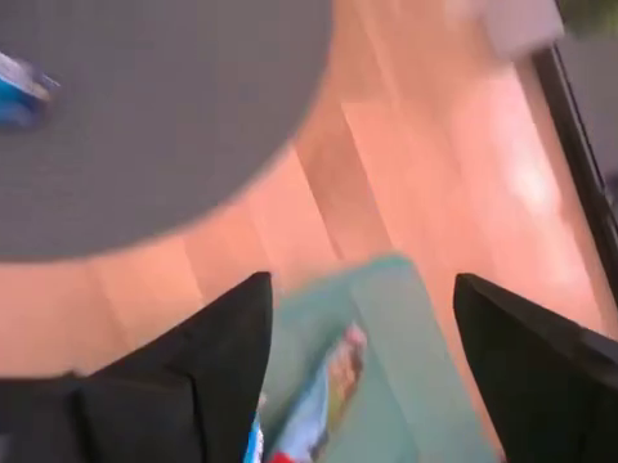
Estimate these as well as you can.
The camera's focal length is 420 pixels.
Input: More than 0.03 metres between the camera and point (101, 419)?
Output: Yes
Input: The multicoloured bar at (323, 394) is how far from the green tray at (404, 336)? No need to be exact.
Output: 0.08 metres
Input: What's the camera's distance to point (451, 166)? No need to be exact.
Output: 0.36 metres
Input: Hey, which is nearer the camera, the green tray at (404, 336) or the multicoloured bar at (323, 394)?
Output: The multicoloured bar
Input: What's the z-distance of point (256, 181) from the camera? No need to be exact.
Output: 0.28 metres
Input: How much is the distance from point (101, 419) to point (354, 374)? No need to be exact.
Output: 0.26 metres
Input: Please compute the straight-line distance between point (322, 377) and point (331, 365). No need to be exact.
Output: 0.01 metres
